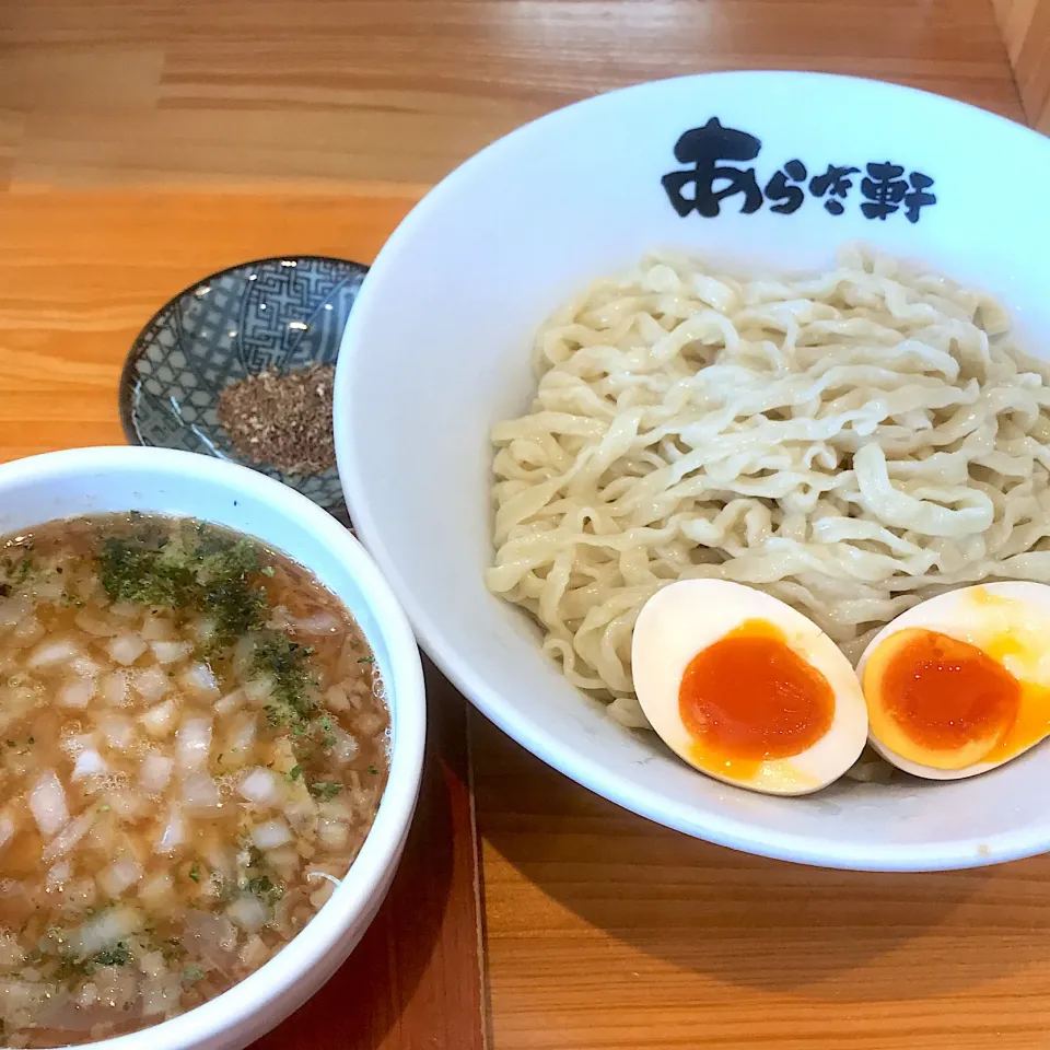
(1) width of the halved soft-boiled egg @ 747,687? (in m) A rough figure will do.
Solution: It's about 0.04 meters across.
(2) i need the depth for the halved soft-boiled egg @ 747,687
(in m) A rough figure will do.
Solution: 0.32 meters, roughly.
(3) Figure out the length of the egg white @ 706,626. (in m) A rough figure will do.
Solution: Roughly 0.06 meters at its longest.
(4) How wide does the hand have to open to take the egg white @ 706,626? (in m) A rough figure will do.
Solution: 0.04 meters
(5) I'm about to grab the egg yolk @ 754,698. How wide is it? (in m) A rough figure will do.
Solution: It measures about 0.03 meters.
